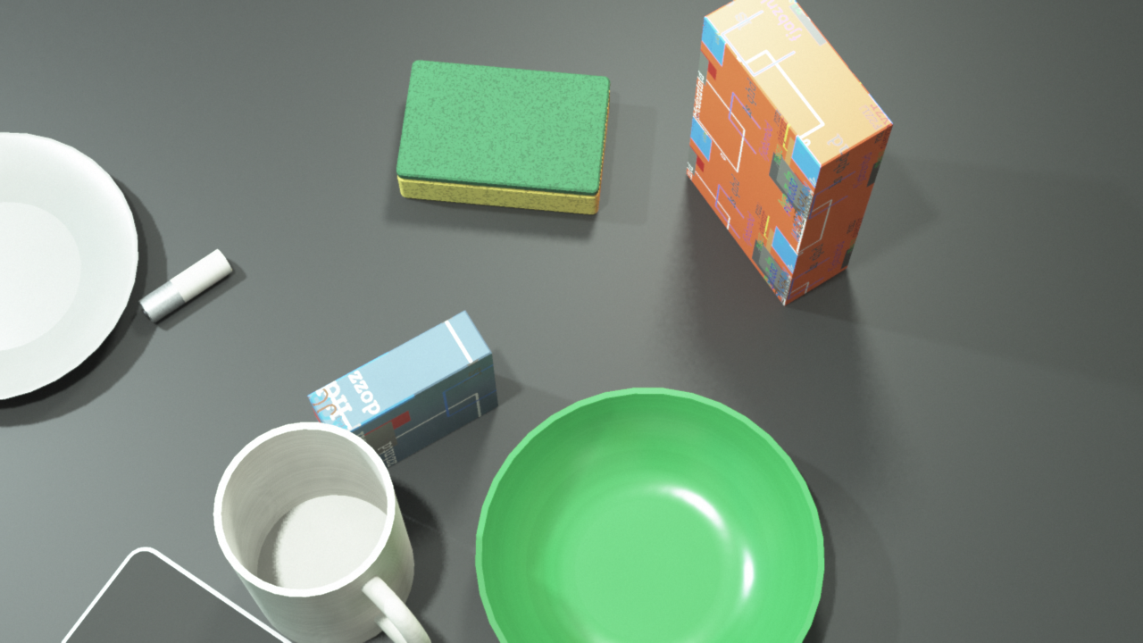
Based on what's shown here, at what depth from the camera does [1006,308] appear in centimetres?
101.7

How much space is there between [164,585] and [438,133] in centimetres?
27.6

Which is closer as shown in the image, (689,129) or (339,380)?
(339,380)

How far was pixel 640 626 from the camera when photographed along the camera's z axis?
94.9 cm

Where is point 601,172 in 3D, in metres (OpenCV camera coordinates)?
(0.016, -0.080, 1.030)

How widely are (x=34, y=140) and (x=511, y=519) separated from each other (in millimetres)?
337

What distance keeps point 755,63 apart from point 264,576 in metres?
0.352

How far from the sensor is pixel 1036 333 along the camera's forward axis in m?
1.011

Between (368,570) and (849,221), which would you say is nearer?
(368,570)

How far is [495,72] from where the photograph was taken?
3.404 feet

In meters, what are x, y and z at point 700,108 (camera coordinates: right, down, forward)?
(0.065, -0.108, 0.968)

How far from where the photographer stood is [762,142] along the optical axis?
915 millimetres

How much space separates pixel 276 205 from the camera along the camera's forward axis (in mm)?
1041

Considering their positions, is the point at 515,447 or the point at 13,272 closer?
the point at 515,447

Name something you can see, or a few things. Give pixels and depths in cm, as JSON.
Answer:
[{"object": "box", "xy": [783, 142], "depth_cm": 88.9}, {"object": "mug", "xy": [318, 535], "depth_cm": 96.7}]

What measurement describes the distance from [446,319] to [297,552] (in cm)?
14.7

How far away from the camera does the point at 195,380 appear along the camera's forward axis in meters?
1.003

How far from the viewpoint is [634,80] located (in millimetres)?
1069
